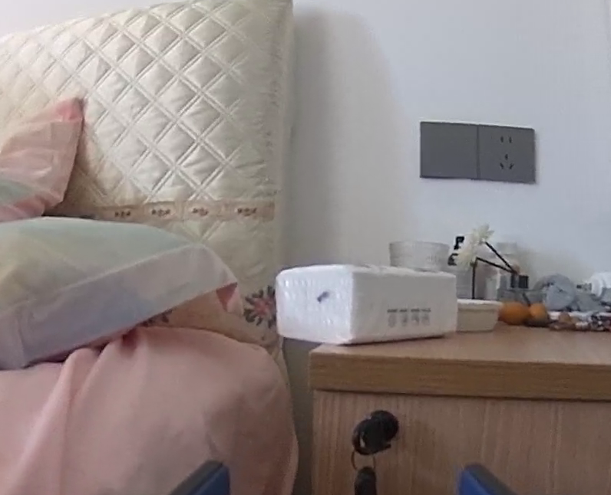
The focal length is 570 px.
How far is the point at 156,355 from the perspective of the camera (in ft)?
1.435

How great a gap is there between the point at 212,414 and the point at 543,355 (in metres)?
0.246

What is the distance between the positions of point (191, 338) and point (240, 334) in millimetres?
162

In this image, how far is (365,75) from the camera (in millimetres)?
821

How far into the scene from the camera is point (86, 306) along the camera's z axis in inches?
16.21

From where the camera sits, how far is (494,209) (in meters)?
0.780

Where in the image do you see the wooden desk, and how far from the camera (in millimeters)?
(564,362), 332 millimeters

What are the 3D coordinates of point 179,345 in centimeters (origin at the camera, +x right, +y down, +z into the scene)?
(-11.2, 8.4, 48.9)

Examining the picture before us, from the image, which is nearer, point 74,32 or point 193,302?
point 193,302

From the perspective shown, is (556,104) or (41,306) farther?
(556,104)

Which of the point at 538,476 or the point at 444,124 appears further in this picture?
the point at 444,124

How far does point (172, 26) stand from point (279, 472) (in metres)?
0.604

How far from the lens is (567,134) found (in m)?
0.766

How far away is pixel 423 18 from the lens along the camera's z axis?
2.659ft

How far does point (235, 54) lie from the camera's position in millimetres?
731

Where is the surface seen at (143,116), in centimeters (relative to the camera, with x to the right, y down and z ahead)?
(-21.7, -18.1, 73.0)

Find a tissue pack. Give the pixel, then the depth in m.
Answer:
(364,304), 0.405 m

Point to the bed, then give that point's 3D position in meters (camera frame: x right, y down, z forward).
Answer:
(11, 431), at (-0.146, 0.084, 0.242)

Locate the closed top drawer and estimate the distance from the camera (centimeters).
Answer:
(587,484), 32.9 centimeters

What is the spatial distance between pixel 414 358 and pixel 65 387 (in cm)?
21.4

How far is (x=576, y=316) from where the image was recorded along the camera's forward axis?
607mm
